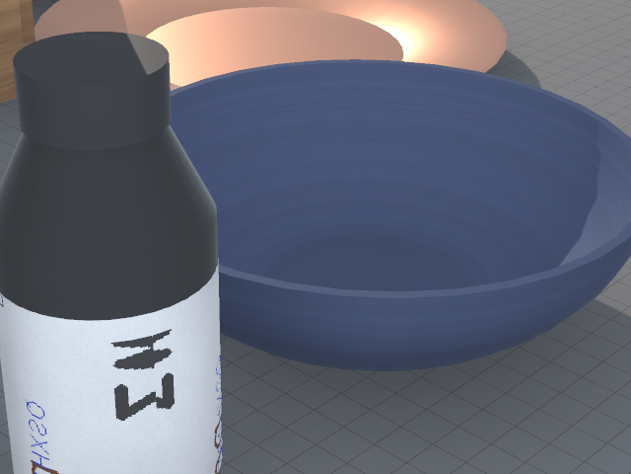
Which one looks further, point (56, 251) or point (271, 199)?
point (271, 199)

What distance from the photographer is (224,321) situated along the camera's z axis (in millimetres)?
322

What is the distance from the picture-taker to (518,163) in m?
0.419

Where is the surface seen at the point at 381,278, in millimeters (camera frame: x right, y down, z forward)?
(20, 13, 391)

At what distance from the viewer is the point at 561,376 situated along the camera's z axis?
354mm

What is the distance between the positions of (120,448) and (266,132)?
185 millimetres

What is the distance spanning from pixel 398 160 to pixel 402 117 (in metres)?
0.015

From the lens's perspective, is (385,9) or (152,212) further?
(385,9)

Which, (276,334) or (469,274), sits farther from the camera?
(469,274)

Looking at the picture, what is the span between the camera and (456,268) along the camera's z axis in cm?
39.8

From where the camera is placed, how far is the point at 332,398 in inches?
13.50

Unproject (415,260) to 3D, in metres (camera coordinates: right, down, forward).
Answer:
(0.031, 0.007, 0.402)

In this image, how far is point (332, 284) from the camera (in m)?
0.388

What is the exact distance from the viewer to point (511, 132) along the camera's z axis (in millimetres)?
423

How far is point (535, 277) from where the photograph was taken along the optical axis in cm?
30.9

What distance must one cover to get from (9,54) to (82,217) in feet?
0.948
